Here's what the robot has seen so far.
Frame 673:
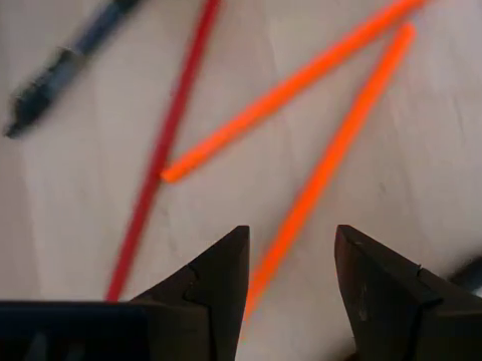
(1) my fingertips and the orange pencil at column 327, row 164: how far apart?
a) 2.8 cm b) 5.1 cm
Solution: b) 5.1 cm
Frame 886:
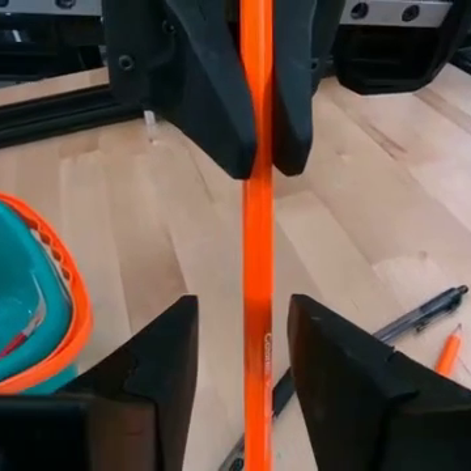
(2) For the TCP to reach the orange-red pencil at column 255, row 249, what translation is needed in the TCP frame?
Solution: Right: 0.2 cm, up: 1.7 cm, forward: 0.3 cm
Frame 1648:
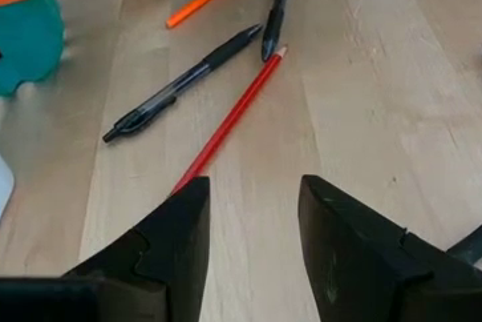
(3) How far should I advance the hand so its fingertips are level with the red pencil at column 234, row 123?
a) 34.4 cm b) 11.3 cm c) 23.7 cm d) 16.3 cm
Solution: d) 16.3 cm
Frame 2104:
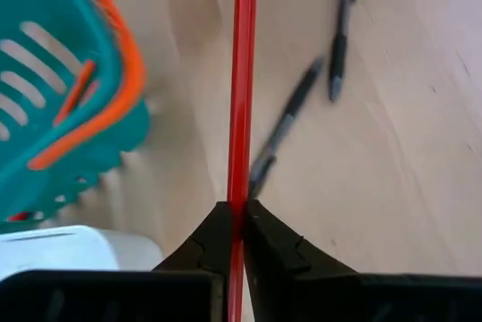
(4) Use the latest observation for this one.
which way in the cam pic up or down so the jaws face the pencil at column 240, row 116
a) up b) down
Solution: a) up
